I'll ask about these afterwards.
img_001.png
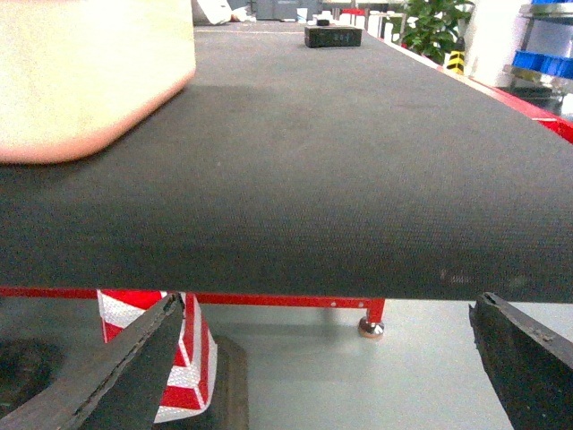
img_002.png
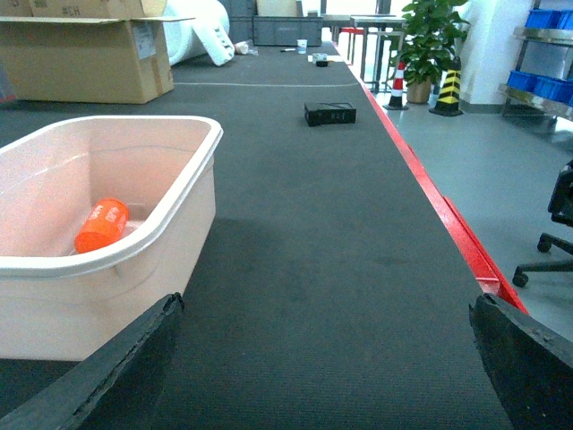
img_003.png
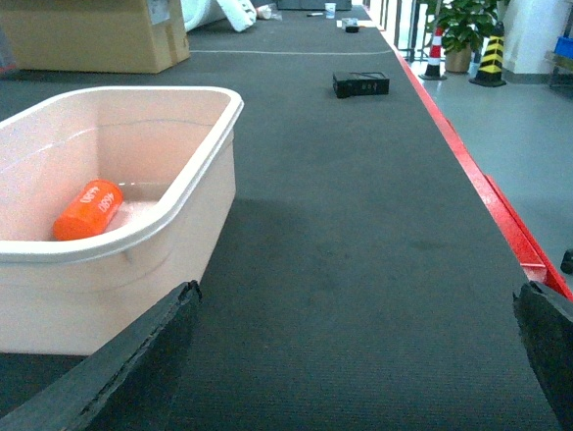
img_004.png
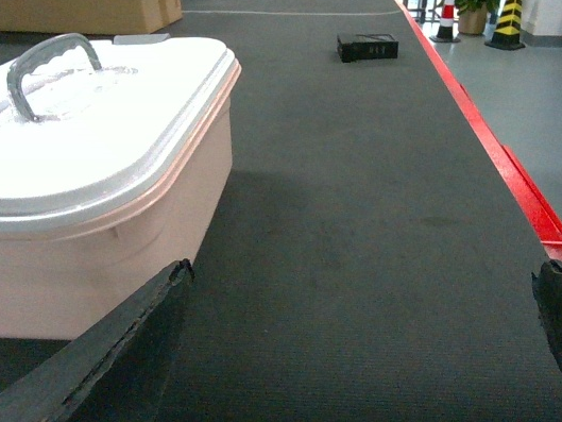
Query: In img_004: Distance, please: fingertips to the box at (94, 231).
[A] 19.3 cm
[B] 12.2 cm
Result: [A] 19.3 cm
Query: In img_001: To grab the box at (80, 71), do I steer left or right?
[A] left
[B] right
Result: [A] left
